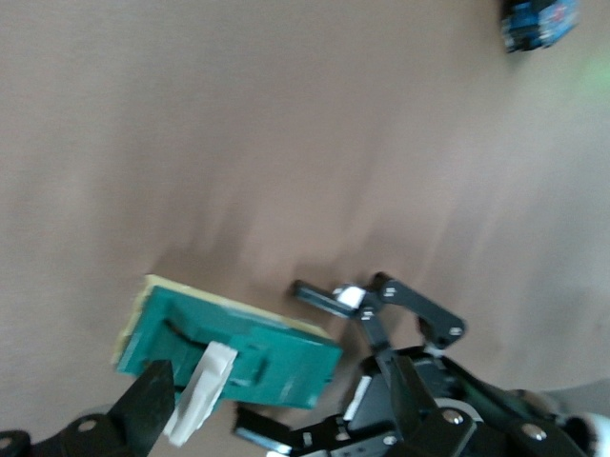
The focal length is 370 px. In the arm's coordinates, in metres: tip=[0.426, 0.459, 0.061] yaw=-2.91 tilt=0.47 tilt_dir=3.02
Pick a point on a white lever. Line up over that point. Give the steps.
White lever: pixel (200, 392)
Spot straight below the gripper: (257, 327)
Error right in the picture: about -0.037 m
Error up in the picture: about 0.001 m
Picture right, in the arm's axes = (cos(yaw), sin(yaw)) = (cos(-2.91), sin(-2.91)) = (-0.973, -0.230)
Picture up, in the arm's axes = (-sin(yaw), cos(yaw)) = (0.230, -0.973)
Move = error right * picture right + error up * picture up = -0.037 * (-0.973, -0.230) + 0.001 * (0.230, -0.973) = (0.036, 0.008) m
Target = tip + move = (0.426, 0.459) + (0.036, 0.008) = (0.462, 0.467) m
Length of the move = sqrt(0.036^2 + 0.008^2) = 0.037 m
Lined up already (within 0.02 m)? 0.037 >= 0.02, so no
